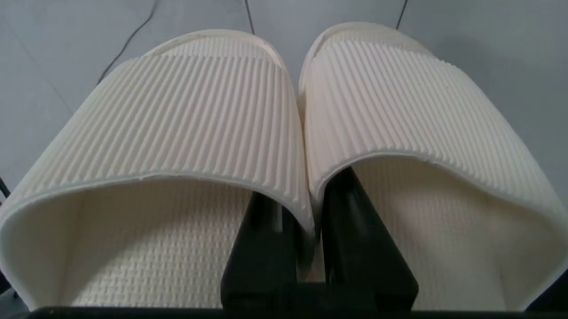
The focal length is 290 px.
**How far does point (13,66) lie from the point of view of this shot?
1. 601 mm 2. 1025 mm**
2.

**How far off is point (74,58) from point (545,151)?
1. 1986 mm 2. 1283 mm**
2.

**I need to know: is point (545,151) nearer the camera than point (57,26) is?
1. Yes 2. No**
1.

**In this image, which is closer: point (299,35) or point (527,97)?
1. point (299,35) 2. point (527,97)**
2.

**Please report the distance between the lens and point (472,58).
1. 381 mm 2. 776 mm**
1.

